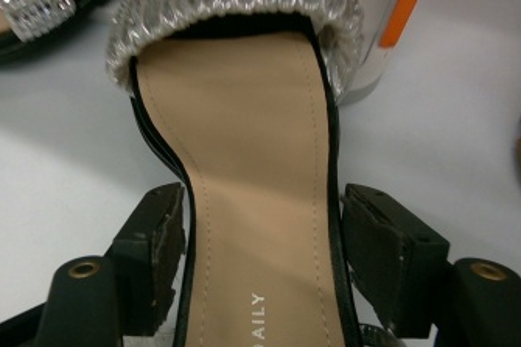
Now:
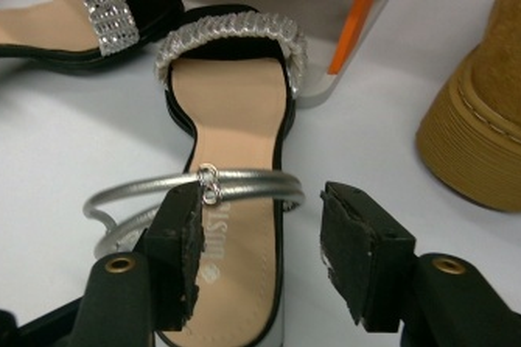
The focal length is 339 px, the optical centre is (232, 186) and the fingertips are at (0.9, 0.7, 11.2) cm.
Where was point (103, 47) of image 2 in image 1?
[18, 29]
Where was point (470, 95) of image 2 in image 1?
out of view
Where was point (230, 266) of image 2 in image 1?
out of view
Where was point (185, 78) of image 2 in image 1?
[159, 76]
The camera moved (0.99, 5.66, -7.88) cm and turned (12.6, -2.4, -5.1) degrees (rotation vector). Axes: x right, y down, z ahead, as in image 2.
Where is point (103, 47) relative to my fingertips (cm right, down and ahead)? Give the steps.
Same point in image 1: (18, 29)
Lens distortion: small
Corrected for the turn = (18, 29) rotated by (-12.6, 2.4, 5.1) degrees = (63, 99)
Disparity in y = 99 - 47 = 52 px
Pixels from centre = 99 - 186 = -87 px
Depth = (focal length * move down - pixels from centre * move ahead) / disparity = (339 * 5.66 - (-87) * (-7.88)) / 52 = (1918.74 - 685.56) / 52 = 1233.18 / 52 = 23.7 cm
Right of the camera = (x - centre x) * depth / focal length = (103 - 232) * 23.7 / 339 = -9.0 cm
Down from the camera = (y - centre y) * depth / focal length = (47 - 186) * 23.7 / 339 = -9.7 cm
From the fingertips = (right, down, depth) - fingertips = (-9.0, -9.7, 23.7) - (0.9, 0.7, 11.2) = (-9.9, -10.4, 12.5) cm
Would the fingertips close on that exact spot? no
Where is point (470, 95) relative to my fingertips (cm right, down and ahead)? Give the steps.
Same point in image 1: out of view, so can't triangulate
Depth ~ 17.1 cm
Right of the camera = (x - centre x) * depth / focal length = (470 - 232) * 17.1 / 339 = 12.0 cm
Down from the camera = (y - centre y) * depth / focal length = (95 - 186) * 17.1 / 339 = -4.6 cm
From the fingertips = (right, down, depth) - fingertips = (12.0, -4.6, 17.1) - (0.9, 0.7, 11.2) = (11.1, -5.3, 5.9) cm
Would the fingertips close on that exact spot? no
